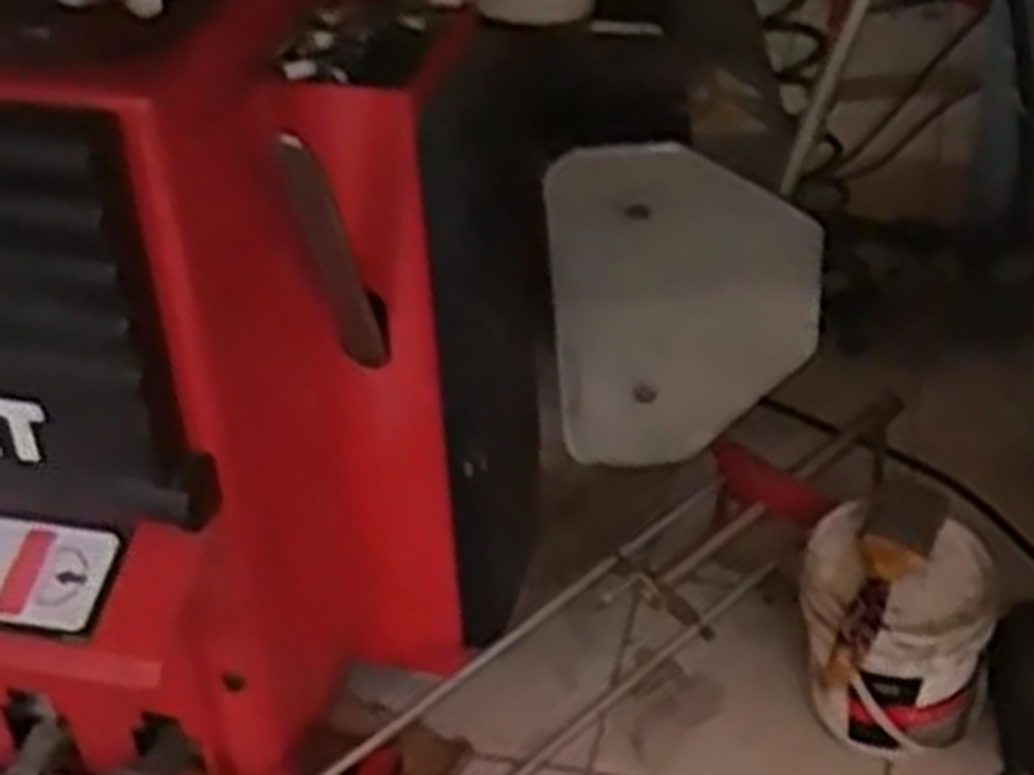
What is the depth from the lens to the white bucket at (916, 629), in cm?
101.5
